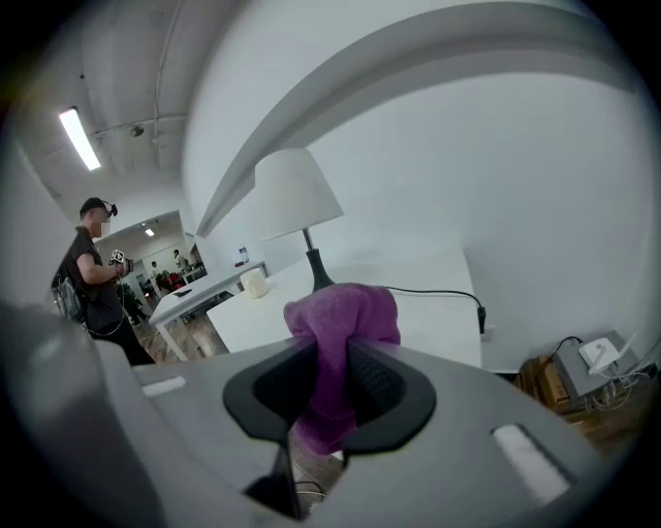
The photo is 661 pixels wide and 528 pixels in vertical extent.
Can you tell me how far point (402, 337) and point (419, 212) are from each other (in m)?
0.419

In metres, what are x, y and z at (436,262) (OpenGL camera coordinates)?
(0.305, -0.005, -0.414)

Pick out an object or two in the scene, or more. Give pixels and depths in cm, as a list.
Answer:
- purple cloth [341,328]: 10.0 cm

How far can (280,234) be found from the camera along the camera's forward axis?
0.909ft

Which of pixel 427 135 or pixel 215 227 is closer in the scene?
pixel 427 135

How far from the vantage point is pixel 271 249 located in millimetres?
1119

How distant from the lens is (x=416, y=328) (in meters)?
0.226

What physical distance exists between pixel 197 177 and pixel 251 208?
105.0 cm

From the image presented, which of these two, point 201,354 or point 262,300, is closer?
point 262,300

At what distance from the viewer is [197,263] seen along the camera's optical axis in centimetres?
311.8

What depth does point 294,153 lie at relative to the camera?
0.262 m

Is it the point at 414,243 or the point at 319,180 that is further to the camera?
the point at 414,243

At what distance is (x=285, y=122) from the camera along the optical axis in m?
0.571

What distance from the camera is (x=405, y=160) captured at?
0.428 metres

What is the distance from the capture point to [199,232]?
2249 mm

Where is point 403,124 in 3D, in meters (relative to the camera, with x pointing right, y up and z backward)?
(0.222, 0.436, -0.376)

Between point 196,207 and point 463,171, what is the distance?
2.612 metres

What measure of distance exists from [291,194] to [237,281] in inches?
44.53
